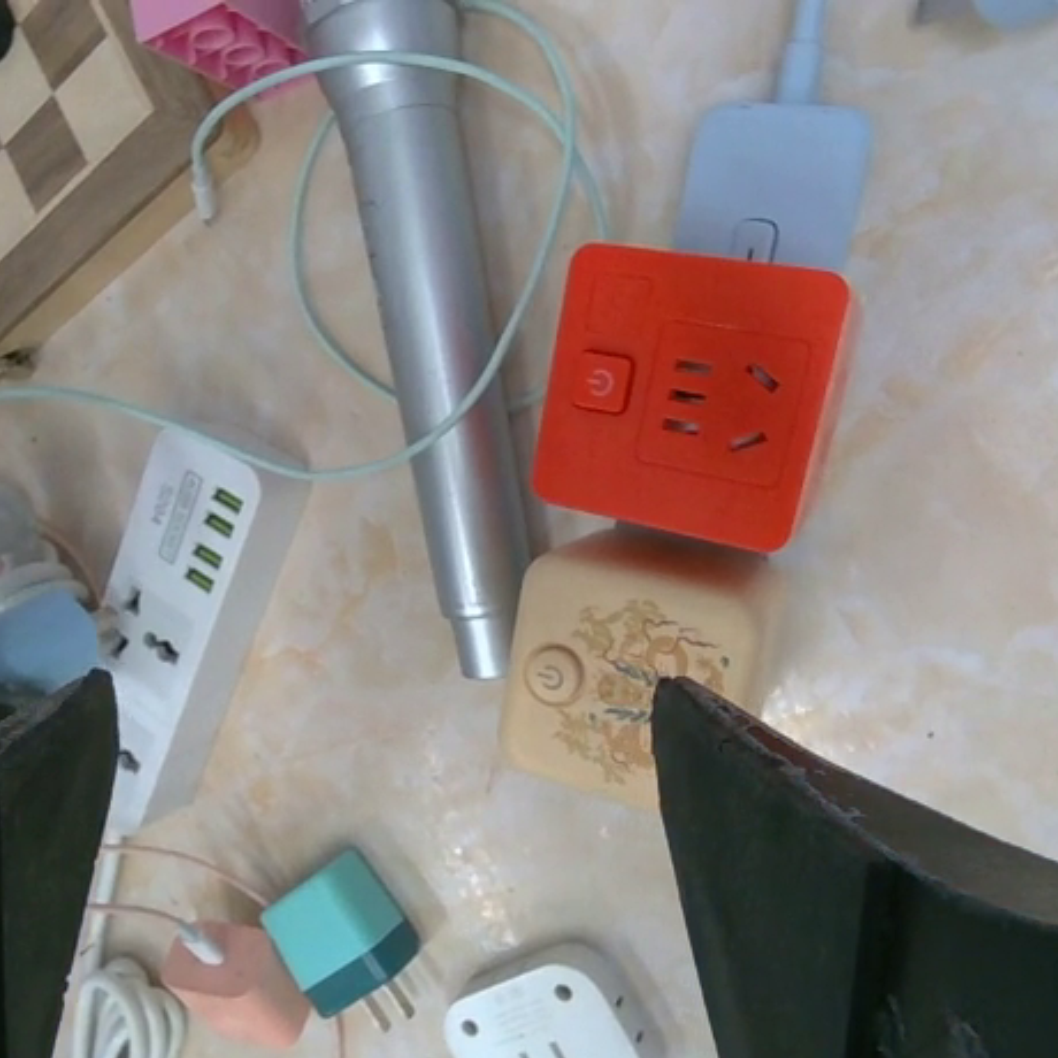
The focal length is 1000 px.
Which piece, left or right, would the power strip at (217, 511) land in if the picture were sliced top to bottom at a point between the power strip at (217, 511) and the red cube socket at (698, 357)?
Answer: left
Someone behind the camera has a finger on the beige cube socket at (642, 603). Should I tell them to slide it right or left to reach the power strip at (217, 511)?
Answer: left
